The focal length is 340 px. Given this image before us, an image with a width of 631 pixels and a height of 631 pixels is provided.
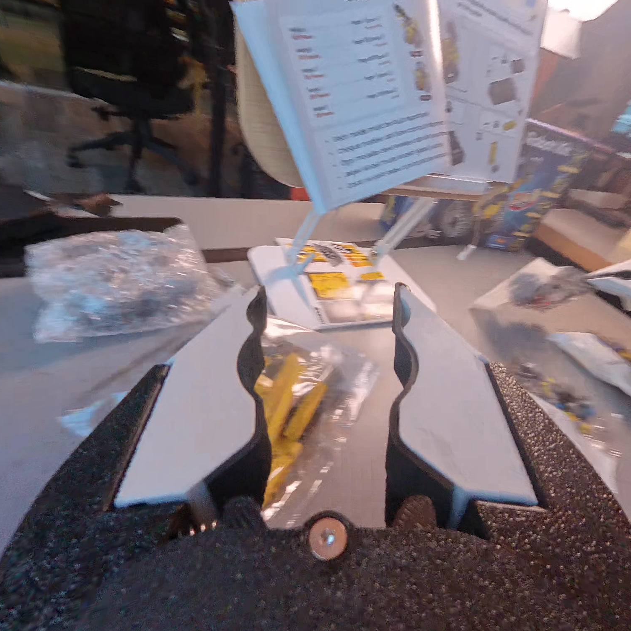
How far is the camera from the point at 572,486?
6.0cm

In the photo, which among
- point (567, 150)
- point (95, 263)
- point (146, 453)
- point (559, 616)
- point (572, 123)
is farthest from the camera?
point (572, 123)

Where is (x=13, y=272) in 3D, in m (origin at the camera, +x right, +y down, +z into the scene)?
(-0.276, -0.037, 0.331)

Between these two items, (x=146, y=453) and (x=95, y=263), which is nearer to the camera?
(x=146, y=453)

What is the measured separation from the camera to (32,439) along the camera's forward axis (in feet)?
0.73

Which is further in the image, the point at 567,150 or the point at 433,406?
the point at 567,150

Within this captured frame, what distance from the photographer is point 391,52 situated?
8.56 inches

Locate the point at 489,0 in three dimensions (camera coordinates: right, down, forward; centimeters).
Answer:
(16.3, -29.1, 31.4)

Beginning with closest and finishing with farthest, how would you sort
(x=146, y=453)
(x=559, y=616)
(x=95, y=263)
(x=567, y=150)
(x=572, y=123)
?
1. (x=559, y=616)
2. (x=146, y=453)
3. (x=95, y=263)
4. (x=567, y=150)
5. (x=572, y=123)

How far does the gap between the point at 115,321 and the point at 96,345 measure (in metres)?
0.03

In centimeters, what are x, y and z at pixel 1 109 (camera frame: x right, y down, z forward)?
(-204.6, -133.1, 240.9)

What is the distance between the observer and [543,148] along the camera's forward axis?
55.0cm

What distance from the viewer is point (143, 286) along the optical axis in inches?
11.95

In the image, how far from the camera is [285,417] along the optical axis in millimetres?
251

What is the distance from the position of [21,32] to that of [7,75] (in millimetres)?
1157

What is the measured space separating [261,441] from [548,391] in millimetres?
409

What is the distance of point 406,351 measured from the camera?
10.2 centimetres

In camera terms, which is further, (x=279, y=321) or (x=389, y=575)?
(x=279, y=321)

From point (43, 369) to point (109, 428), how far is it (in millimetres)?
242

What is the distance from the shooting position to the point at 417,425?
0.07 meters

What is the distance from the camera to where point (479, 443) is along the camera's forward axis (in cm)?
6.8

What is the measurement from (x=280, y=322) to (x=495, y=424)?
28.7 cm

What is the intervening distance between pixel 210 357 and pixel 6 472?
0.664 feet
